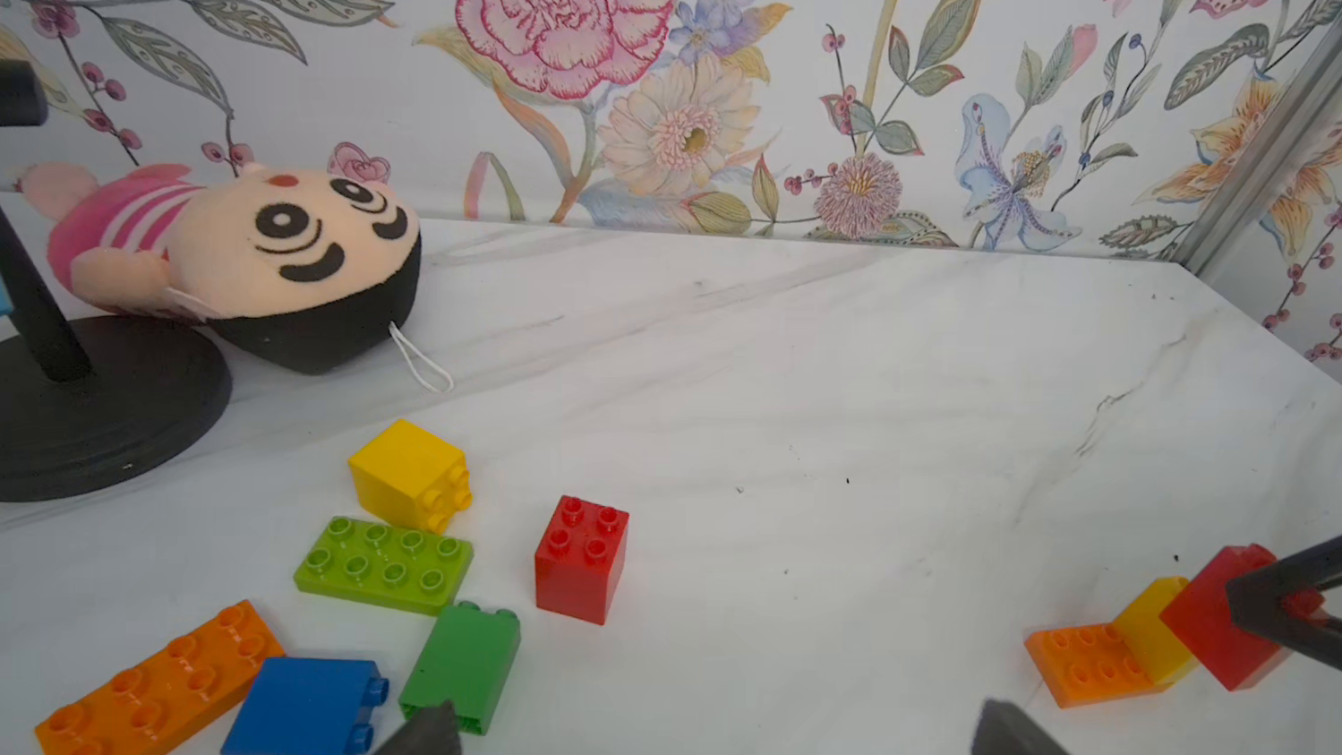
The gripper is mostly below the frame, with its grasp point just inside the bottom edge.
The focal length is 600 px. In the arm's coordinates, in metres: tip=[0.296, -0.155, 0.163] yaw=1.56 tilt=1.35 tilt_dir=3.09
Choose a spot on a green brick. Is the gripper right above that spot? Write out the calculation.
Green brick: at (379, 564)
Where the gripper would land: below the picture
Offset right in the picture ≈ -0.122 m
Offset up in the picture ≈ 0.116 m
Picture right, in the arm's axes = (cos(yaw), sin(yaw)) = (cos(1.56), sin(1.56)) = (0.011, 1.000)
Picture up, in the arm's axes = (-sin(yaw), cos(yaw)) = (-1.000, 0.011)
Move = offset right * picture right + offset up * picture up = -0.122 * (0.011, 1.000) + 0.116 * (-1.000, 0.011) = (-0.117, -0.121) m
Goal = tip + move = (0.296, -0.155) + (-0.117, -0.121) = (0.179, -0.276) m
Length of the move = sqrt((-0.117)^2 + (-0.121)^2) = 0.168 m
Lined up (within 0.02 m)? 0.168 >= 0.02, so no
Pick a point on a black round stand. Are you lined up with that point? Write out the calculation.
Black round stand: at (14, 433)
Where the gripper would land: below the picture
Offset right in the picture ≈ -0.290 m
Offset up in the picture ≈ 0.153 m
Picture right, in the arm's axes = (cos(yaw), sin(yaw)) = (cos(1.56), sin(1.56)) = (0.011, 1.000)
Picture up, in the arm's axes = (-sin(yaw), cos(yaw)) = (-1.000, 0.011)
Move = offset right * picture right + offset up * picture up = -0.290 * (0.011, 1.000) + 0.153 * (-1.000, 0.011) = (-0.156, -0.288) m
Goal = tip + move = (0.296, -0.155) + (-0.156, -0.288) = (0.140, -0.443) m
Length of the move = sqrt((-0.156)^2 + (-0.288)^2) = 0.328 m
Lined up (within 0.02 m)? 0.328 >= 0.02, so no
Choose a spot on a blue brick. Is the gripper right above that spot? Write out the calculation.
Blue brick: at (301, 729)
Where the gripper would land: below the picture
Offset right in the picture ≈ -0.120 m
Offset up in the picture ≈ 0.050 m
Picture right, in the arm's axes = (cos(yaw), sin(yaw)) = (cos(1.56), sin(1.56)) = (0.011, 1.000)
Picture up, in the arm's axes = (-sin(yaw), cos(yaw)) = (-1.000, 0.011)
Move = offset right * picture right + offset up * picture up = -0.120 * (0.011, 1.000) + 0.050 * (-1.000, 0.011) = (-0.051, -0.119) m
Goal = tip + move = (0.296, -0.155) + (-0.051, -0.119) = (0.245, -0.274) m
Length of the move = sqrt((-0.051)^2 + (-0.119)^2) = 0.129 m
Lined up (within 0.02 m)? 0.129 >= 0.02, so no
